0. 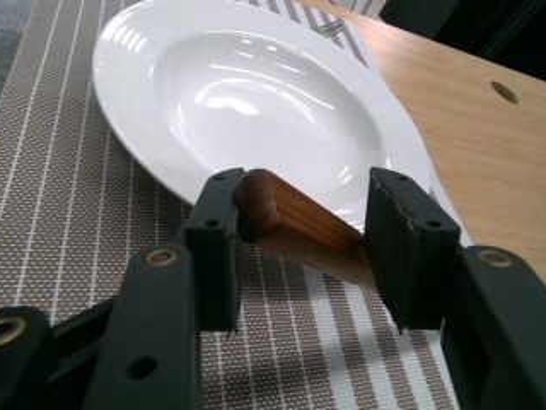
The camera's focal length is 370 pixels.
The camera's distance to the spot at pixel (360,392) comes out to 6.7 inches.
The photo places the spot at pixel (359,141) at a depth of 10.3 inches.
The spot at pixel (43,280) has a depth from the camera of 5.9 inches.
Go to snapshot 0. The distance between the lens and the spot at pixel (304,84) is 11.2 inches.
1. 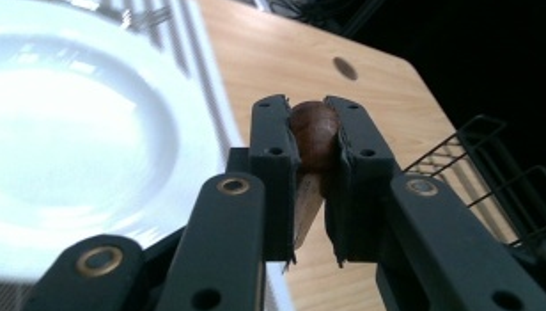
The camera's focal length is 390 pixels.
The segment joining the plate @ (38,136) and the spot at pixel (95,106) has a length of 1.9 inches.
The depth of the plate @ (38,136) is 10.1 inches.
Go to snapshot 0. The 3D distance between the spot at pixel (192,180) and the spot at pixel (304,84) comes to 6.1 inches.
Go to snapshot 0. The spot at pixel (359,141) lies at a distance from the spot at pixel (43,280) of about 8.1 inches.
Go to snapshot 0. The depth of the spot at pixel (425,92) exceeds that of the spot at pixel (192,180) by 9.0 inches.
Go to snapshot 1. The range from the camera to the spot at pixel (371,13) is 66.2 inches.
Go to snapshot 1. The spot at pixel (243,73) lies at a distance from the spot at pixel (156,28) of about 4.0 inches.
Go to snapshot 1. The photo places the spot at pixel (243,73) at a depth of 17.0 inches.
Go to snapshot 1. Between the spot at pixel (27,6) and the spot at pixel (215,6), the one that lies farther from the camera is the spot at pixel (215,6).
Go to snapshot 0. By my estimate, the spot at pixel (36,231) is 6.3 inches from the camera.
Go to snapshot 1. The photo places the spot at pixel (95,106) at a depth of 11.4 inches.
